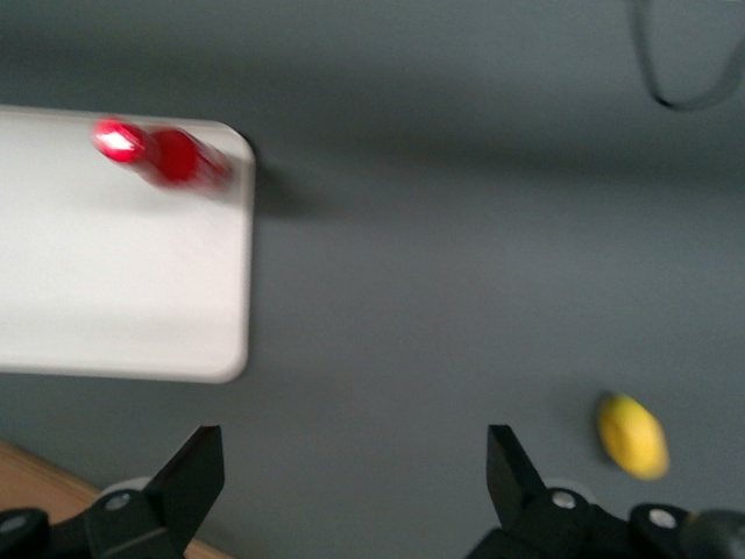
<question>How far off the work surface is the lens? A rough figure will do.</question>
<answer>0.48 meters.</answer>
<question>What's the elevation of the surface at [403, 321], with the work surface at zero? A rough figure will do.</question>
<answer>0.00 meters.</answer>
